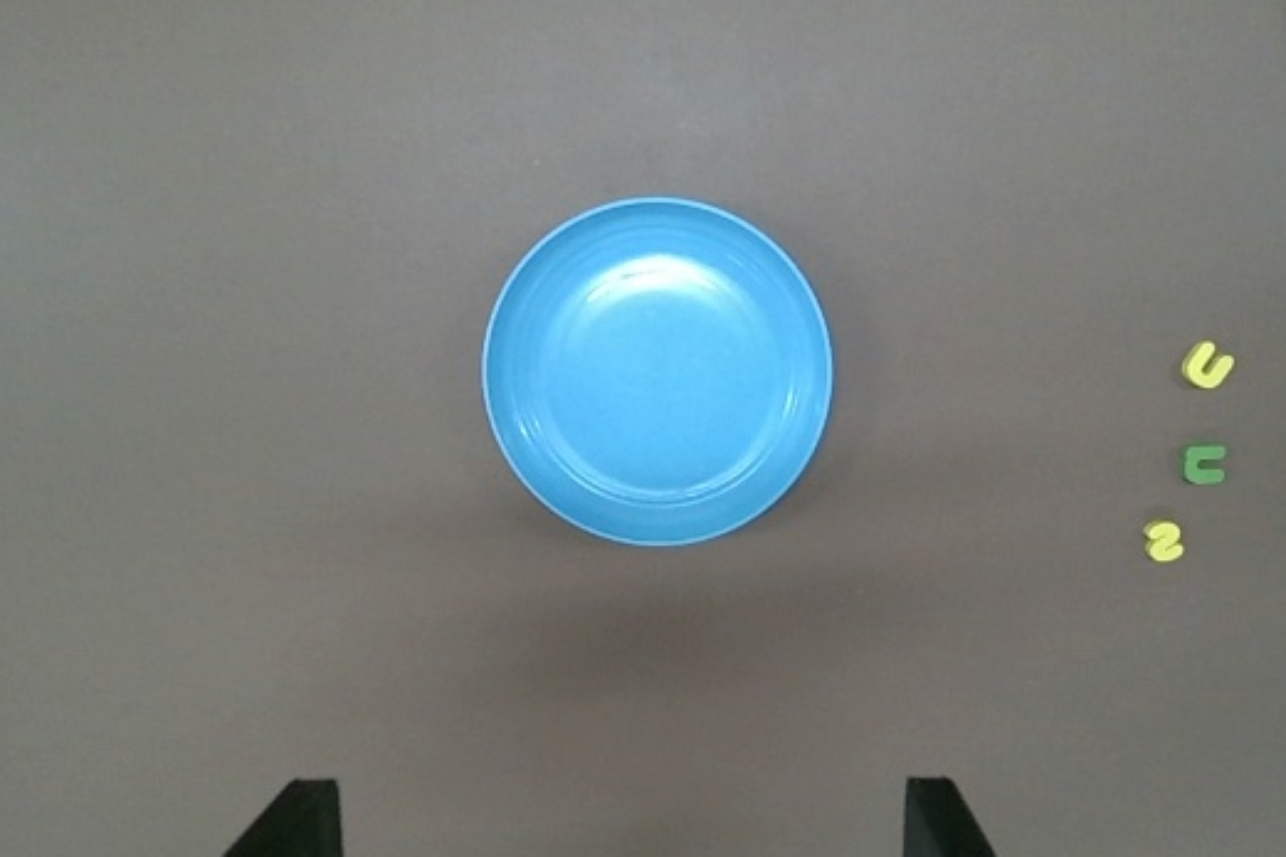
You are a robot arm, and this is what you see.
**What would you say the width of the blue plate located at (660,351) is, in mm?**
196 millimetres

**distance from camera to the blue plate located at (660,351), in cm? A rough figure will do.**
56 centimetres

